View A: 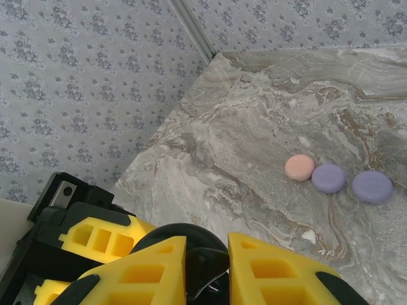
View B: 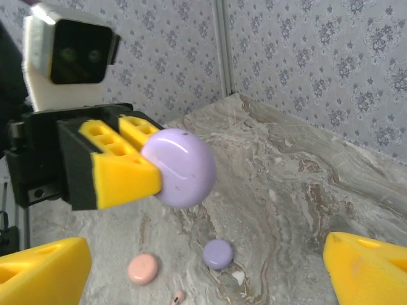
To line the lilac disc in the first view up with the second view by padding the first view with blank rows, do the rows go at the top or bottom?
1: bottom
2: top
2
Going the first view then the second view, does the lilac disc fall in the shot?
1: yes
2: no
1
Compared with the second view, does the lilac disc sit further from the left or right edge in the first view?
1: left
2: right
1
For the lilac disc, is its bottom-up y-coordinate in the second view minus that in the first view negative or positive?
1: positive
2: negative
2
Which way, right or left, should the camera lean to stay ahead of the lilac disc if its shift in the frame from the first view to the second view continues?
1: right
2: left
2
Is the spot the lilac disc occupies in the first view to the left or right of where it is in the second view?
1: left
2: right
2
